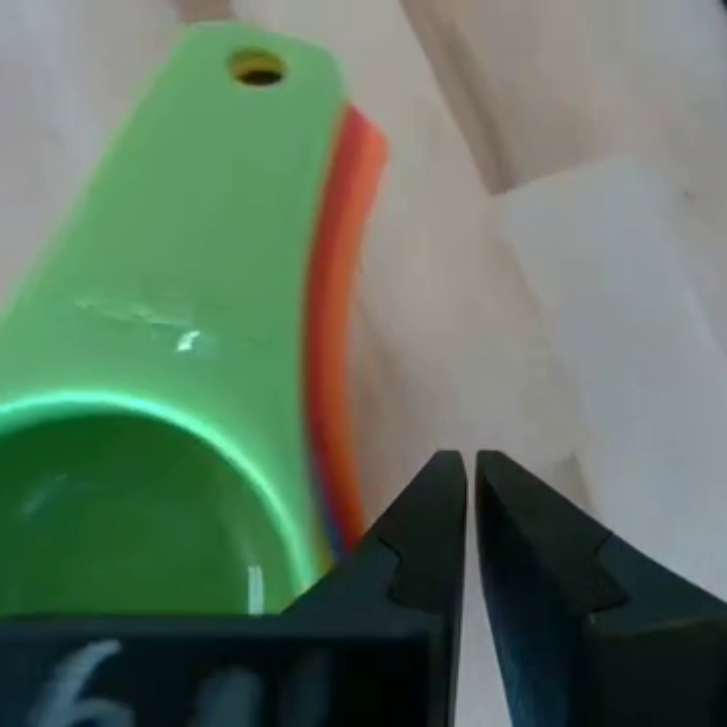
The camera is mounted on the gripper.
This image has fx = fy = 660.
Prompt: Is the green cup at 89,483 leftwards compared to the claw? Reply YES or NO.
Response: YES

